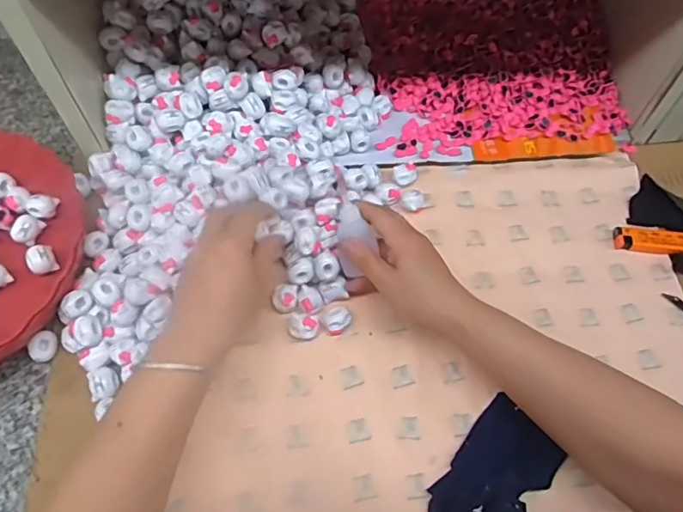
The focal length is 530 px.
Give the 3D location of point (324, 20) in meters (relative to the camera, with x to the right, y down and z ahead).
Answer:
(-0.019, -0.274, 0.616)

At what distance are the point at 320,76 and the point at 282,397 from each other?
32.5cm

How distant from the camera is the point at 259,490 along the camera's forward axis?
1.333 ft

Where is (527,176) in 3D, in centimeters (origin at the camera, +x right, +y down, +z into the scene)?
(19.6, -8.4, 54.8)

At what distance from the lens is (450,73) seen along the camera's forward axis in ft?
1.95

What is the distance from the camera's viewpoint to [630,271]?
50.0 cm

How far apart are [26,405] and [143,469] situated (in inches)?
6.73

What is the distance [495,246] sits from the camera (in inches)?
20.16

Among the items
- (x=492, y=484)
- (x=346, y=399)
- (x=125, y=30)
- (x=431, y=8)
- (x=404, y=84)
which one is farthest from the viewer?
(x=431, y=8)

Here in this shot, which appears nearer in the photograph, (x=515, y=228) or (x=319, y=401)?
(x=319, y=401)

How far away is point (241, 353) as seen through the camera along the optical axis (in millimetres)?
454

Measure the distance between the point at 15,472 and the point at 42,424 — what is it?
3.7 cm

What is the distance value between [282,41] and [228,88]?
0.09 meters

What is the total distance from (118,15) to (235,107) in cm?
13.9

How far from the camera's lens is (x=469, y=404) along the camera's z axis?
0.44 meters

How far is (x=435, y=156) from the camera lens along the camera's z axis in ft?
1.80

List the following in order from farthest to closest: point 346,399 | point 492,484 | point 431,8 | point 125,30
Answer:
point 431,8
point 125,30
point 346,399
point 492,484

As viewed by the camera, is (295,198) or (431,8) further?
(431,8)

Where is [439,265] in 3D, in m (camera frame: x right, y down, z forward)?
(0.078, 0.007, 0.419)

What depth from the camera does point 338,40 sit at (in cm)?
61.2

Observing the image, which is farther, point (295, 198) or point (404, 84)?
point (404, 84)

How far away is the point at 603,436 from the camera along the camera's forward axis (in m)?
0.36

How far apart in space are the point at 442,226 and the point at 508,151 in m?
0.11
